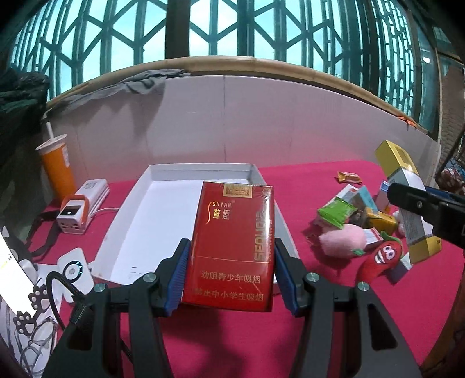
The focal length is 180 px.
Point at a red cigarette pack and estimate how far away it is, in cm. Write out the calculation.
Position in the image: (235, 244)
Endpoints: (192, 242), (274, 250)
Apparent size = sqrt((274 - 192)**2 + (250 - 242)**2) = 82 px
Actual size ~ 5.0 cm
Depth = focal length * actual size / apparent size = 180 * 5.0 / 82 = 11.0 cm
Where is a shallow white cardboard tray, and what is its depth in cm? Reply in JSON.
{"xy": [163, 203], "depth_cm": 33.9}
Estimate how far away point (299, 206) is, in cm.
34.8
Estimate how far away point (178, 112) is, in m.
0.373
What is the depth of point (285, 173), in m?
0.470
